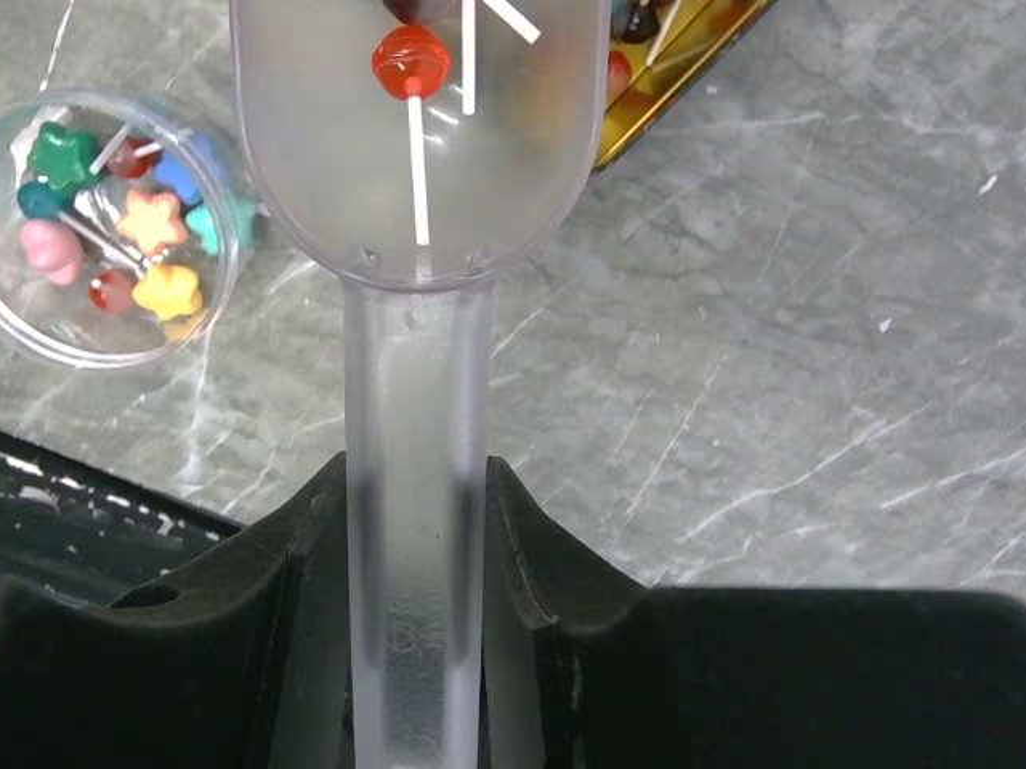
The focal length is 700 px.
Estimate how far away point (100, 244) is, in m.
0.251
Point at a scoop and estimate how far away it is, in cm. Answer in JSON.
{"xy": [417, 191], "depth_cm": 11.1}
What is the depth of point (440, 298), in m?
0.119
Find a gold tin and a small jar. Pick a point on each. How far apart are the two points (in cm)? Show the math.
Gold tin: pixel (710, 32), depth ≈ 23.7 cm
Small jar: pixel (96, 257), depth ≈ 25.7 cm
Difference in the image plane ≈ 23.2 cm
Depth difference = 25.7 - 23.7 = 2.0 cm
Total distance = sqrt(difference in the image plane^2 + depth difference^2) = sqrt(23.2^2 + 2.0^2) = 23.3 cm
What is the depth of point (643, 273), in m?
0.284
